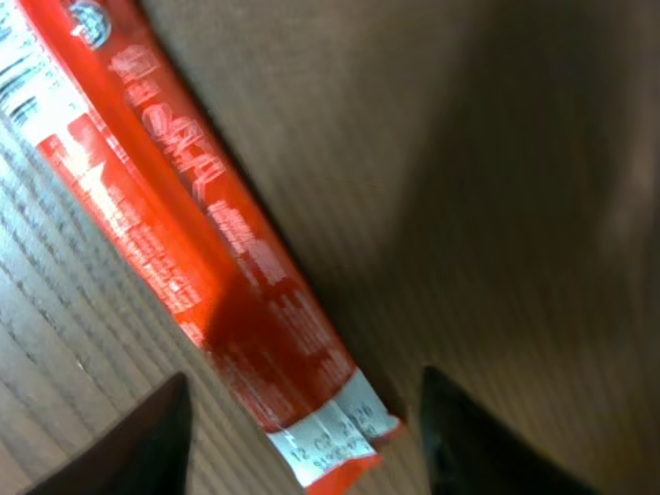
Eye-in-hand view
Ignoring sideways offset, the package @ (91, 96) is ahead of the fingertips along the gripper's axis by 13 millimetres.
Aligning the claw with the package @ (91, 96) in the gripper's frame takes 38 millimetres to the left and 62 millimetres up.
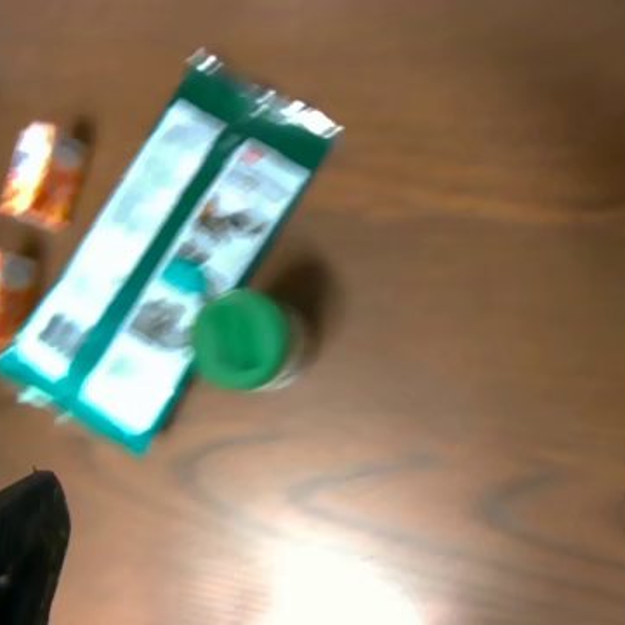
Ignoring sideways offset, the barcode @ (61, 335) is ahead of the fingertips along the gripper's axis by 317 millimetres.
